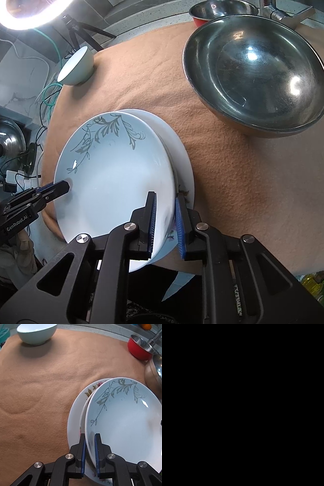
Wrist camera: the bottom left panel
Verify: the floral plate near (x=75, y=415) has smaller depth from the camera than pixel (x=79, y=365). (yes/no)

Yes.

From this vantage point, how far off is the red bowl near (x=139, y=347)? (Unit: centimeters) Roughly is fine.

Maybe 23 cm.

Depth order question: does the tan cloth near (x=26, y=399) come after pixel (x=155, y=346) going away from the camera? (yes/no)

No.

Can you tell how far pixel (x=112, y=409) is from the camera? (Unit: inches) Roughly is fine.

Estimated at 6 in.

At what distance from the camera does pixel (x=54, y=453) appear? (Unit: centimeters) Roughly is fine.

It's about 14 cm away.

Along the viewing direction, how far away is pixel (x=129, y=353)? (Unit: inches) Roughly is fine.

About 11 in from the camera.

